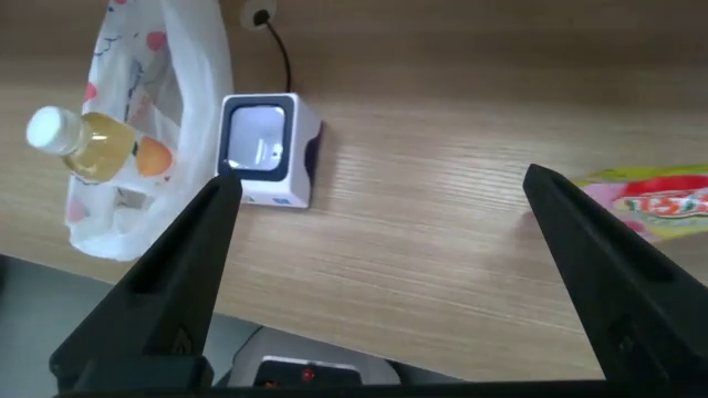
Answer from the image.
Q: Is the width of the bottle above 1in?
A. Yes
B. No
A: A
Q: For this photo, is the bag at (158, 86) or the bottle closer to the camera?
A. the bag
B. the bottle
A: B
